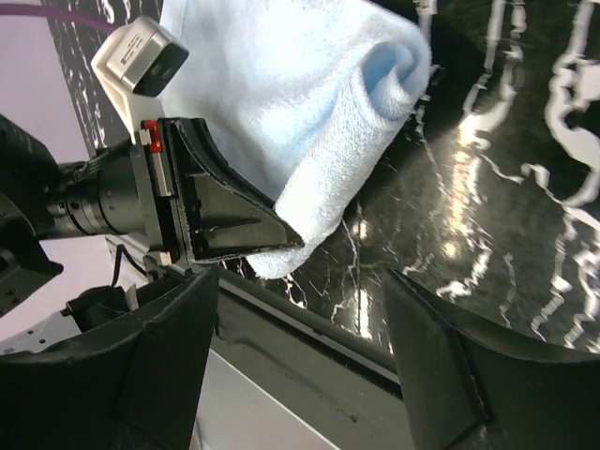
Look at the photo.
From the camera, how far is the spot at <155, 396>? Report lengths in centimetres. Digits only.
8.7
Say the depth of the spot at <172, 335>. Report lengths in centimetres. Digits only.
9.9
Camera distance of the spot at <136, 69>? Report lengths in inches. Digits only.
8.6
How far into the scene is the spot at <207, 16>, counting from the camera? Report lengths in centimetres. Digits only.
27.9
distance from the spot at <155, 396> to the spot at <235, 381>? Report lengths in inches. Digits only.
18.9
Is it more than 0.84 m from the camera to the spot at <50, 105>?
No
